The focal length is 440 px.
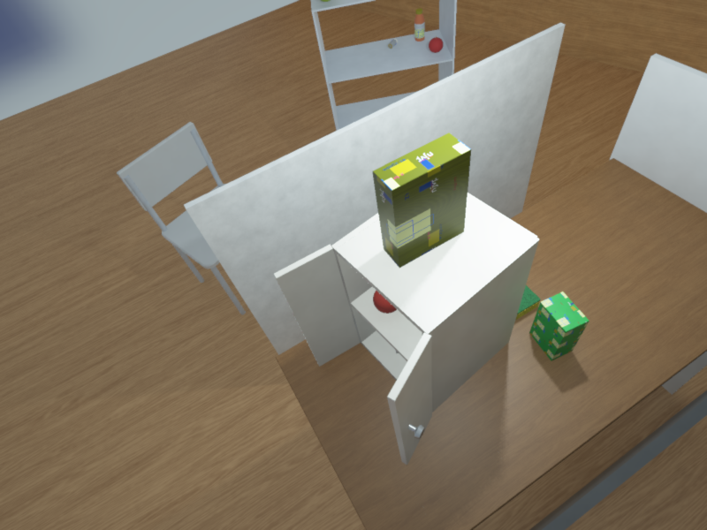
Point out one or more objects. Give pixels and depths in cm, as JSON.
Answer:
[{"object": "box", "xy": [558, 326], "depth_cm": 102.1}]

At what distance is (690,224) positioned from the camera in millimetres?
1311

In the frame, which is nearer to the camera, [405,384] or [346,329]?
[405,384]

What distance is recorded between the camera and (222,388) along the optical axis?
216.3 centimetres

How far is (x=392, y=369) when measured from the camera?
115.7cm

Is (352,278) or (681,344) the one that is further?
(681,344)

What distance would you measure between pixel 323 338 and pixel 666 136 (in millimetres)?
1190

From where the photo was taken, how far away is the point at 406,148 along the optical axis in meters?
1.455

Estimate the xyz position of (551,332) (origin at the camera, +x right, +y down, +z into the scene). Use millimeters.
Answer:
(481, 164, 1064)

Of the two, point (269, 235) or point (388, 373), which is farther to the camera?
point (269, 235)

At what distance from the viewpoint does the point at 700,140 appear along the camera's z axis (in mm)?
1242

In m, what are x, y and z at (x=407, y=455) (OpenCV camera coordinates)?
(0.122, 0.426, 0.979)

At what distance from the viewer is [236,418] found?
6.758 feet

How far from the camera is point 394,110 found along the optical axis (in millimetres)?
1321

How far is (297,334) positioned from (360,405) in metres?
0.767

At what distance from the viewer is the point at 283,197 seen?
1.319 metres

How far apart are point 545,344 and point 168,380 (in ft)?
6.101

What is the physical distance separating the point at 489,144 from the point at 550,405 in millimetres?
1008
